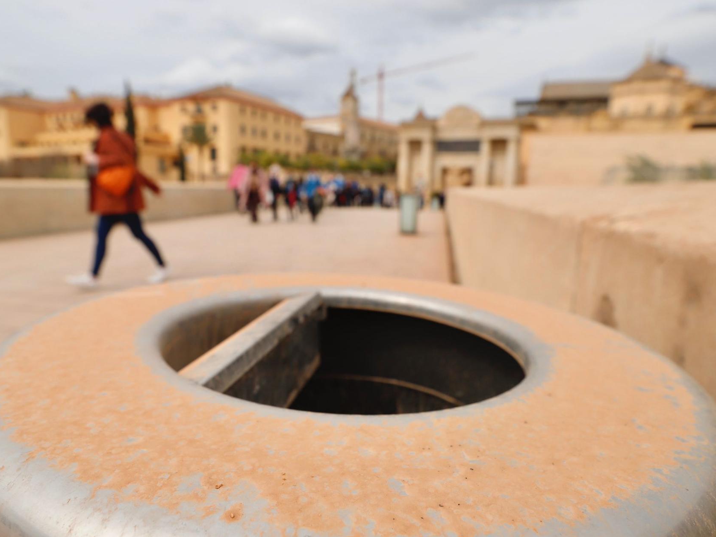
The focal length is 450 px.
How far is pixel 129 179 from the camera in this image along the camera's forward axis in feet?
15.4

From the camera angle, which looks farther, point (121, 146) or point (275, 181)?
point (275, 181)

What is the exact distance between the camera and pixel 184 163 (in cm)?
3432

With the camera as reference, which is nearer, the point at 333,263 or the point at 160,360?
the point at 160,360

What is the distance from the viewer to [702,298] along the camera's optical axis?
1125 millimetres

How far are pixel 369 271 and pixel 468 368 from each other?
4.50m

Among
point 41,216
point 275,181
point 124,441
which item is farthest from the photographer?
point 275,181

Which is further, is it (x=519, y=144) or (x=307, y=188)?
(x=519, y=144)

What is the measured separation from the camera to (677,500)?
2.04 ft

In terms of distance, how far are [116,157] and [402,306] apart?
4.17 meters

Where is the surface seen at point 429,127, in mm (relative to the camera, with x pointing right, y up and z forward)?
(6944, 13610, 43340)

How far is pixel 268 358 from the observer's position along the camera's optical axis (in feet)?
4.76

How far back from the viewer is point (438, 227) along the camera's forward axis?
1316 centimetres

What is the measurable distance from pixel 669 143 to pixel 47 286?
3647cm

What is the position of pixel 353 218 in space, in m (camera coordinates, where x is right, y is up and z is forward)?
(-0.15, 1.69, 15.16)

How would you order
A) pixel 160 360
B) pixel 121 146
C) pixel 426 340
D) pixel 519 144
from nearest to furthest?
pixel 160 360
pixel 426 340
pixel 121 146
pixel 519 144

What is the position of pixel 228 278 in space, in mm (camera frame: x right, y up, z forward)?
(-577, -45, 2033)

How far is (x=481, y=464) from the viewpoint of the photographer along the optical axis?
70 centimetres

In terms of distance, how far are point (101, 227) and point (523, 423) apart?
16.4 feet

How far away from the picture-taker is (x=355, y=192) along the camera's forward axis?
85.4ft

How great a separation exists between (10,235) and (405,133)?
130ft

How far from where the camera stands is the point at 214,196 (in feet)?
48.6

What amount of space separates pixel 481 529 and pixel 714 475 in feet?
1.37
